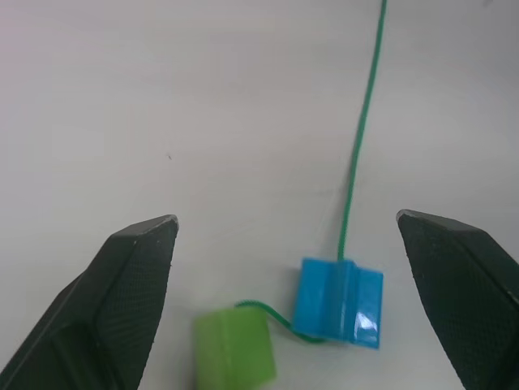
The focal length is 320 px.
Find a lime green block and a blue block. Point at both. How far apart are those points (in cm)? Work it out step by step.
Lime green block: at (233, 347), depth: about 10.7 cm
Blue block: at (323, 310), depth: about 11.4 cm
Offset in the image plane: about 3.3 cm
Depth offset = 11.4 - 10.7 = 0.7 cm
Total distance = sqrt(offset in the image plane^2 + depth offset^2) = sqrt(3.3^2 + 0.7^2) = 3.4 cm
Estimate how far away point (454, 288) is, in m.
0.072
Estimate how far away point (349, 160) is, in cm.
17.2
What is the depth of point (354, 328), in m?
0.108
